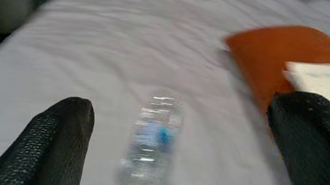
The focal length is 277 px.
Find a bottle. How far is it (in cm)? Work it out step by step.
Pixel: (149, 148)
Opposite edges: (129, 147), (170, 158)
Size in pixels = √((170 - 129)² + (158 - 147)²) = 42 px
Actual size ≈ 6.5 cm
Distance = focal length · actual size / size in pixels = 277 · 6.5 / 42 = 42.9 cm
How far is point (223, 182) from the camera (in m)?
0.393
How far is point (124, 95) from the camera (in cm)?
51.6
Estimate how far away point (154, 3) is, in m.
0.867
